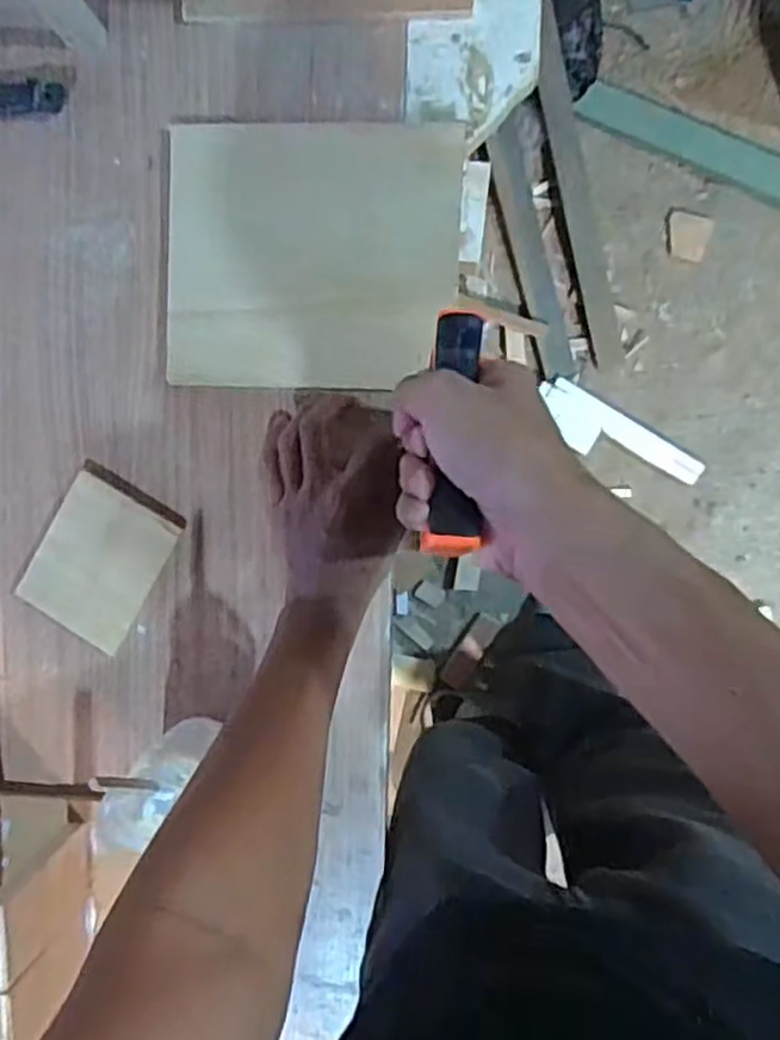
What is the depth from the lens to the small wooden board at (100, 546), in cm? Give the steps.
Edge pixels: (139, 488), (62, 627)
Actual size parallel to the image plane ~ 11.6 cm
Apparent size = sqrt((139 - 62)**2 + (627 - 488)**2) = 159 px
Focal length ~ 800 px
Depth = focal length * actual size / apparent size = 800 * 11.6 / 159 = 58.4 cm
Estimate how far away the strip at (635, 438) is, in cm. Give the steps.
Edge pixels: (541, 390), (694, 484)
Actual size parallel to the image plane ~ 28.3 cm
Apparent size = sqrt((694 - 541)**2 + (484 - 390)**2) = 180 px
Depth = focal length * actual size / apparent size = 800 * 28.3 / 180 = 125.8 cm
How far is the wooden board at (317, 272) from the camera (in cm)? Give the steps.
Edge pixels: (166, 260), (459, 260)
Actual size parallel to the image plane ~ 20.3 cm
Apparent size = 459 - 166 = 293 px
Depth = focal length * actual size / apparent size = 800 * 20.3 / 293 = 55.4 cm
